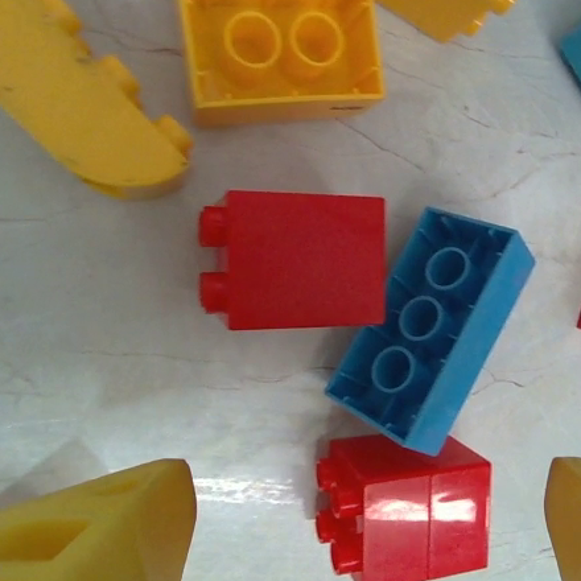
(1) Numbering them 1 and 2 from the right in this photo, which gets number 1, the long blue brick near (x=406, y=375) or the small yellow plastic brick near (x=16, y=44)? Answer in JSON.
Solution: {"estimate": "the long blue brick"}
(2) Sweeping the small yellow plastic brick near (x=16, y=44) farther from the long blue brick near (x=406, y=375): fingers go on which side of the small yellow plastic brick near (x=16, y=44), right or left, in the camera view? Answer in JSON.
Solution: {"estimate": "right"}
